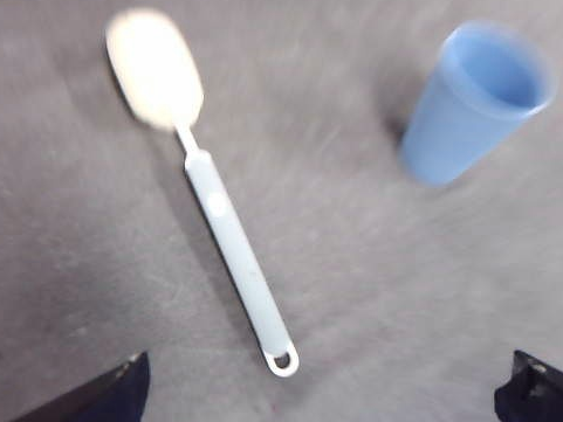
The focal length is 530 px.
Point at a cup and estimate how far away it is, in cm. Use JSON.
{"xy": [489, 82], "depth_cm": 41.2}
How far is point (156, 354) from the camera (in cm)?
32.6
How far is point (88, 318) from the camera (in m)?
0.32
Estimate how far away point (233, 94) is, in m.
0.43
